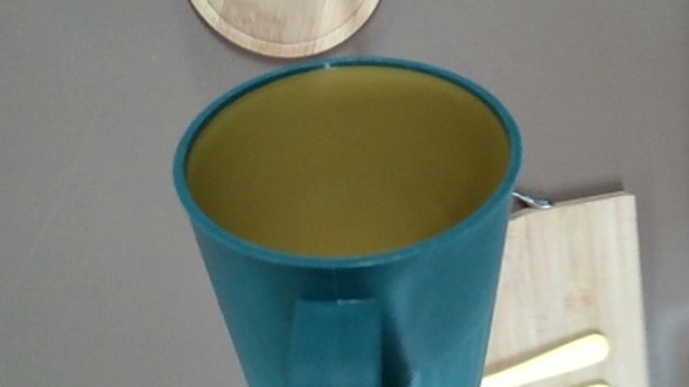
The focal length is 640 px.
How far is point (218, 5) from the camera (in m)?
0.406
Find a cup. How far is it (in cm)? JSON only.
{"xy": [346, 183], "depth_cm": 20.2}
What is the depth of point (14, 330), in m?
0.428
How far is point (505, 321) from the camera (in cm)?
46.6
